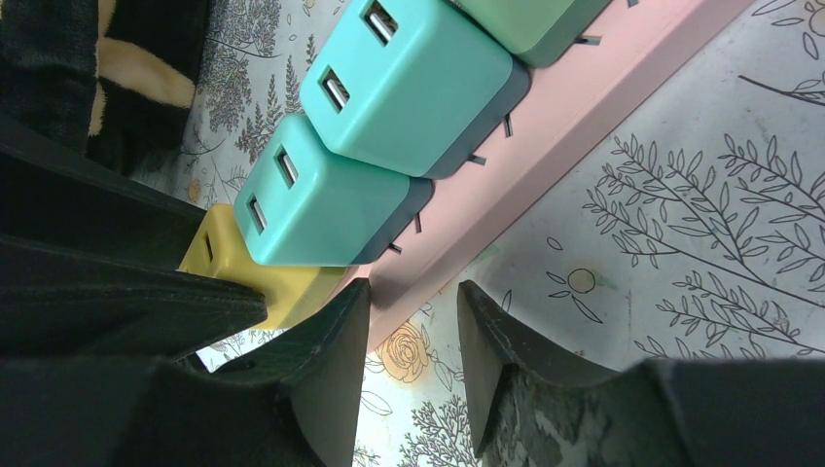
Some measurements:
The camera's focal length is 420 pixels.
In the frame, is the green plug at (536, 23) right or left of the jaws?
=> Right.
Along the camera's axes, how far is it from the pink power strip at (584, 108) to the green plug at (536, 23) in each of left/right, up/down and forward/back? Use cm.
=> Left: 1.6 cm, up: 1.5 cm, back: 1.2 cm.
